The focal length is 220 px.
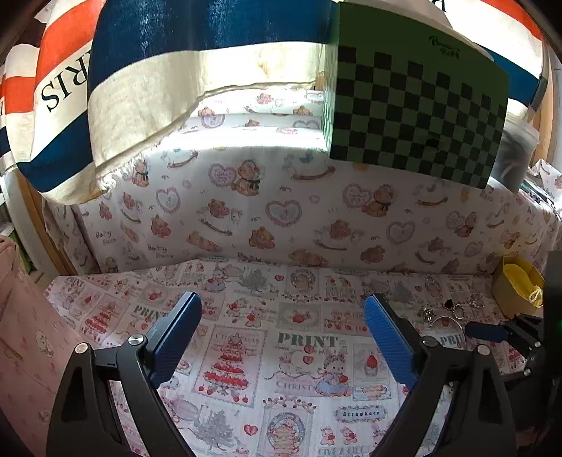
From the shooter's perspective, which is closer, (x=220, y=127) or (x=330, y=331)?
(x=330, y=331)

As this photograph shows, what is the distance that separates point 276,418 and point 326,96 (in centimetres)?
28.4

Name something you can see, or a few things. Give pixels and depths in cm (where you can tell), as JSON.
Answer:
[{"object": "jewelry", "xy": [449, 304], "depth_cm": 20.1}, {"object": "dark tub", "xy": [515, 156]}, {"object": "striped towel", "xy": [157, 85], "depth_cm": 8.2}, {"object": "green checkered tissue box", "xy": [414, 110], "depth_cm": 12.7}]

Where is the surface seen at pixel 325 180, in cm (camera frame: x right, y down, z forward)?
(4.1, -4.5, 19.8)

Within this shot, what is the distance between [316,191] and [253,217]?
0.073m

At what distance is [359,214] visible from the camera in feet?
0.702

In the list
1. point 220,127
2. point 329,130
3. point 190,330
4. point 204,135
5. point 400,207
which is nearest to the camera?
point 190,330

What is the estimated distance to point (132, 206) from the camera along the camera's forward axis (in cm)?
24.0

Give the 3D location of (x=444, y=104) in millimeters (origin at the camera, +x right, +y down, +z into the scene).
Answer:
(129, -100, 116)

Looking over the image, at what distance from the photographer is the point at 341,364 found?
0.515 ft

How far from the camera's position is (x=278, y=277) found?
24.8 centimetres

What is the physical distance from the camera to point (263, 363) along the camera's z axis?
6.31 inches

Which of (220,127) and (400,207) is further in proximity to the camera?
(220,127)

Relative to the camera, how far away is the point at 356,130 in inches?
5.80

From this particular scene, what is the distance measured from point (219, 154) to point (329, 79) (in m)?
0.124

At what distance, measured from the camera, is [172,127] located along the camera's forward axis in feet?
0.337

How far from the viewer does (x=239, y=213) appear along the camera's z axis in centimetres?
23.2

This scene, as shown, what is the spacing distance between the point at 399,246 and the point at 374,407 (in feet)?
0.587
